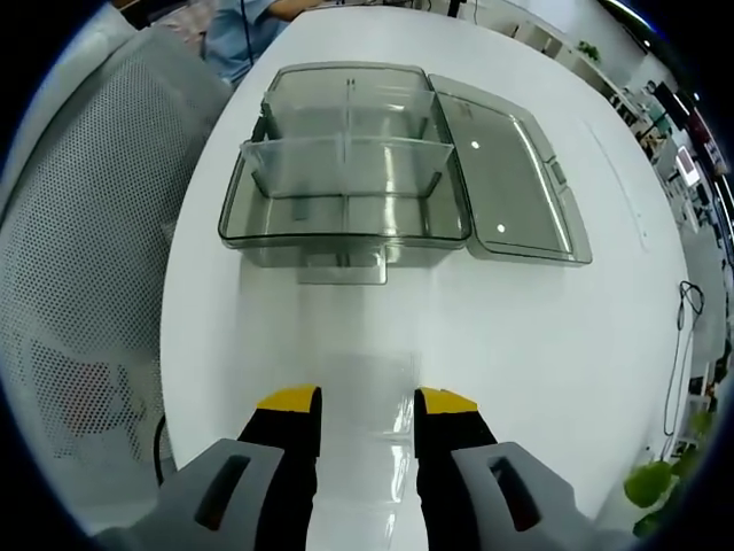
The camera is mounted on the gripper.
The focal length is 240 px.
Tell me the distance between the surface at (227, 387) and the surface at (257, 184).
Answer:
Approximately 124 mm.
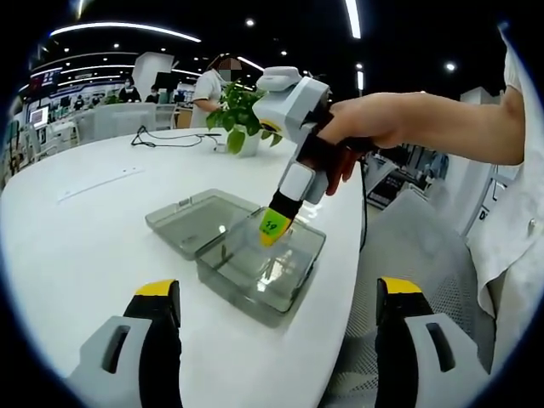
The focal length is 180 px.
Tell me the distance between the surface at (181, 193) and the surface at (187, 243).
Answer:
Approximately 193 mm.
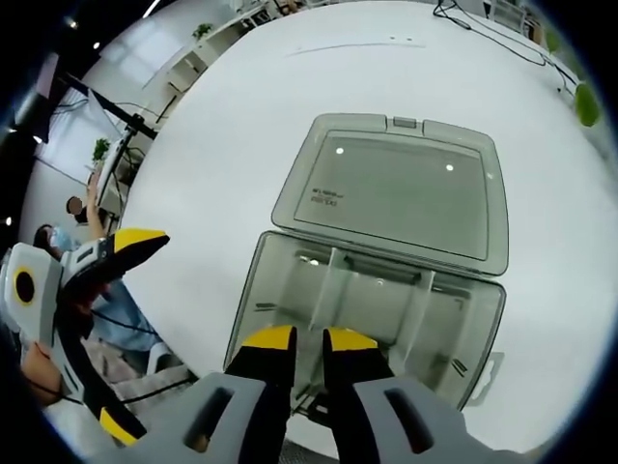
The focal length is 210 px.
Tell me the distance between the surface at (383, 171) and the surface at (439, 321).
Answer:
Approximately 116 mm.
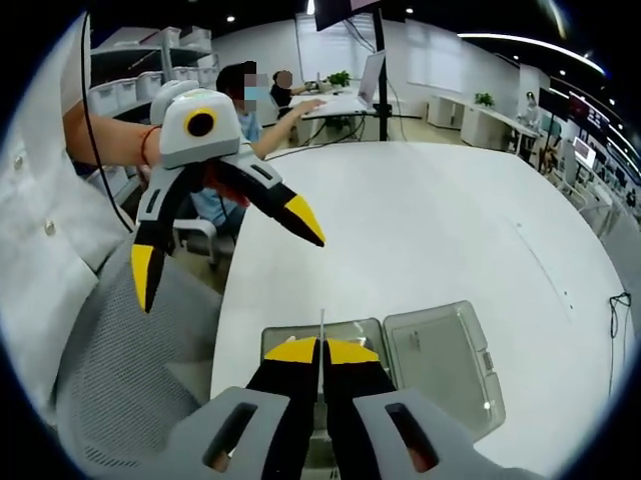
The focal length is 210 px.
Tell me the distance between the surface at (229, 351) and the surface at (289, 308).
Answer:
Approximately 95 mm.
